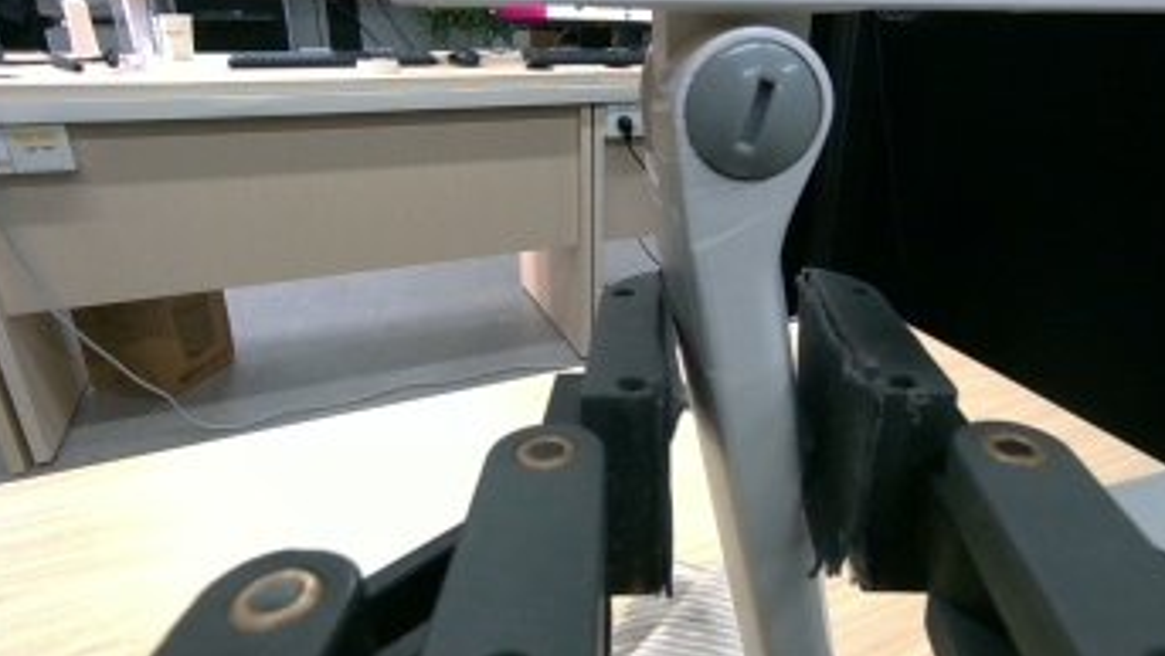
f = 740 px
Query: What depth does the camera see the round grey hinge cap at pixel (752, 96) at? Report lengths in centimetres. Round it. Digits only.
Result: 7
